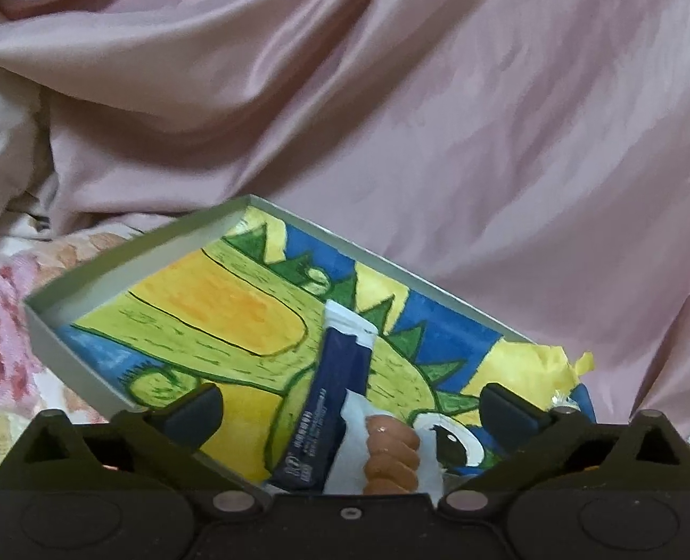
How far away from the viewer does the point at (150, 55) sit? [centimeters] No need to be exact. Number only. 23
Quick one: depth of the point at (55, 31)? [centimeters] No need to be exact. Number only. 18
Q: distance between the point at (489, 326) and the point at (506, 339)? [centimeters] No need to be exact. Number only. 2
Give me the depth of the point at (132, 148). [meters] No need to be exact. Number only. 0.31
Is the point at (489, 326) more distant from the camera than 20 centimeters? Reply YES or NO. YES
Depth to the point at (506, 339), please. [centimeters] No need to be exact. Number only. 34
